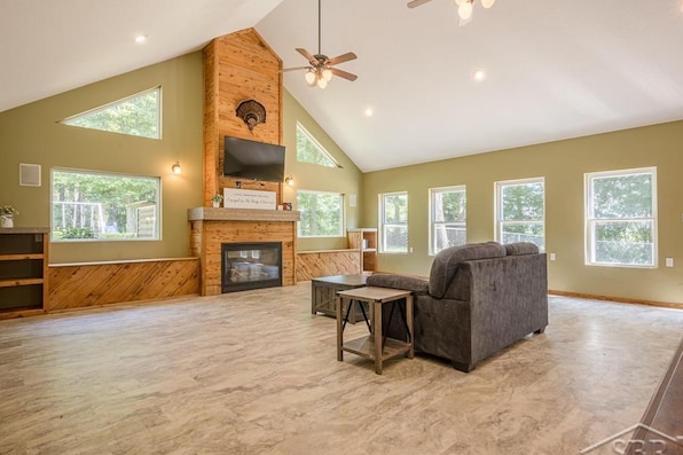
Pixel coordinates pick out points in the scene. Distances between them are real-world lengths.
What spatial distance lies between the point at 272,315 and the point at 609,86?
561cm

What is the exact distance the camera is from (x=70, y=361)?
3360mm

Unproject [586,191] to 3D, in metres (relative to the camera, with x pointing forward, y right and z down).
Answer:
(6.36, 4.11, -0.60)

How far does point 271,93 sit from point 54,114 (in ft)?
11.7

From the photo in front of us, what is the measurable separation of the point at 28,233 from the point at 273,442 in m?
4.95

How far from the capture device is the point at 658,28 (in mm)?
4242

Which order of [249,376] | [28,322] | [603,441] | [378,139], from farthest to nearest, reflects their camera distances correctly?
[378,139]
[28,322]
[249,376]
[603,441]

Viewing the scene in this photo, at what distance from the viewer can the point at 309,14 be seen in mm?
6279

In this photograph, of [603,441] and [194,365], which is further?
[194,365]

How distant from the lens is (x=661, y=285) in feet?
18.4

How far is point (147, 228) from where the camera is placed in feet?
21.5

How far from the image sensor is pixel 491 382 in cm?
283

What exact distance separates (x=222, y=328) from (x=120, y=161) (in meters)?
3.64

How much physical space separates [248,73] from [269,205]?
8.27 ft

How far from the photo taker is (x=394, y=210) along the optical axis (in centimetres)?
951

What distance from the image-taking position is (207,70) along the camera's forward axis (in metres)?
7.01

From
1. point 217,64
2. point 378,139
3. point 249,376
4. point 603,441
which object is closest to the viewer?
point 603,441

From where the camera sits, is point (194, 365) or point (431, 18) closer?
point (194, 365)

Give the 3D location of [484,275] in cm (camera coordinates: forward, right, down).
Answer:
(313, 118, 40)

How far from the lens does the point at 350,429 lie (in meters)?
2.18

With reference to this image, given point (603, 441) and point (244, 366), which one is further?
point (244, 366)

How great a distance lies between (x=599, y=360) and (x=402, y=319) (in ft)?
5.65

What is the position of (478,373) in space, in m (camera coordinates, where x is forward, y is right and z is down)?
(3.01, 1.08, 1.15)
